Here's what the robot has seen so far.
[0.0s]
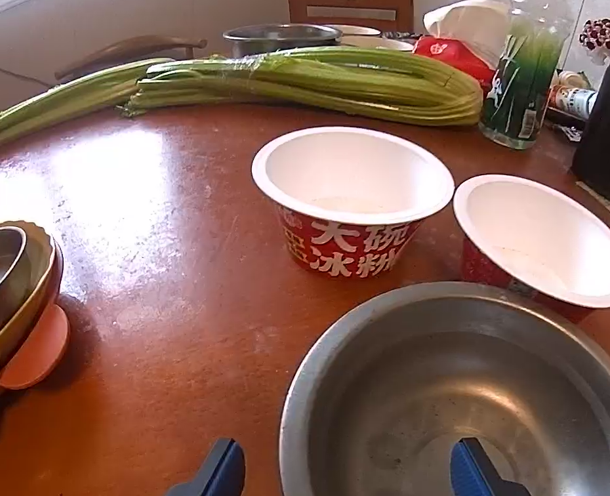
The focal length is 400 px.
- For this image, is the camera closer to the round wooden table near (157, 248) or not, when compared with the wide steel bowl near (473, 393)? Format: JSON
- {"answer": false}
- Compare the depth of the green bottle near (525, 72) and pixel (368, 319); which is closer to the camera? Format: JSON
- {"answer": "pixel (368, 319)"}
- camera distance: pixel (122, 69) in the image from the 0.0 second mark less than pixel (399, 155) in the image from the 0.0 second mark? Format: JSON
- {"answer": false}
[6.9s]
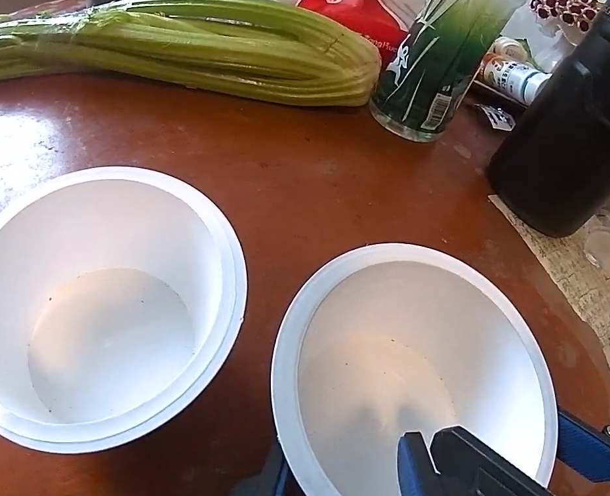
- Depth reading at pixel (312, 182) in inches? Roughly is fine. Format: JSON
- {"answer_in": 10}
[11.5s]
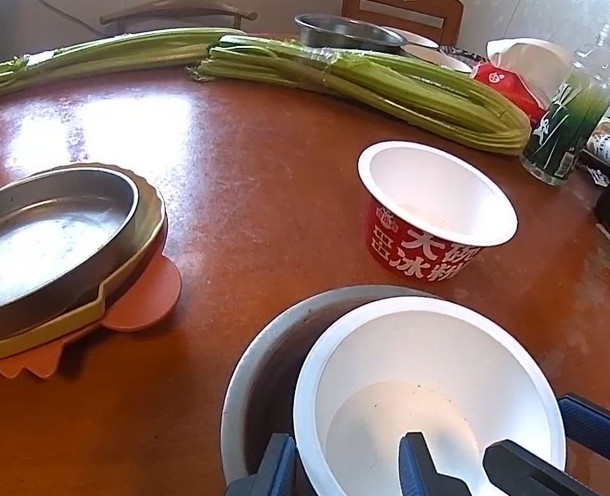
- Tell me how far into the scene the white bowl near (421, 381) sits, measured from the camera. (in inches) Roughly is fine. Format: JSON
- {"answer_in": 6}
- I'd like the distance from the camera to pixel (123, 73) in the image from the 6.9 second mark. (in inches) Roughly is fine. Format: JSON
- {"answer_in": 12}
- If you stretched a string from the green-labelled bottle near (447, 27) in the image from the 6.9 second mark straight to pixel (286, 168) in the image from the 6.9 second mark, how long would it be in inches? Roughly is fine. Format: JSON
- {"answer_in": 6}
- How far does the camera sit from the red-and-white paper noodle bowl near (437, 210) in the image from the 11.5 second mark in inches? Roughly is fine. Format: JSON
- {"answer_in": 12}
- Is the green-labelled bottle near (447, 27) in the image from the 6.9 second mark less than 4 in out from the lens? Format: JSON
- {"answer": false}
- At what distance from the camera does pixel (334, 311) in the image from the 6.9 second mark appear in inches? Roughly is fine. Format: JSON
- {"answer_in": 6}
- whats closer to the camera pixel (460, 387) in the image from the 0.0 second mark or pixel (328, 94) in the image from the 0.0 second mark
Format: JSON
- {"answer": "pixel (460, 387) in the image from the 0.0 second mark"}
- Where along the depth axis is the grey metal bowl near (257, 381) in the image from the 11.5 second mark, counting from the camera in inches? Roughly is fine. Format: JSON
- {"answer_in": 5}
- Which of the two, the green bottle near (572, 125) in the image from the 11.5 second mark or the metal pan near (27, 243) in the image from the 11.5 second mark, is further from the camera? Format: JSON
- {"answer": "green bottle"}
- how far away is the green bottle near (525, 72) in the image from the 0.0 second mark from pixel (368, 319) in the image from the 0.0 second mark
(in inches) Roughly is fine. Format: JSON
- {"answer_in": 14}
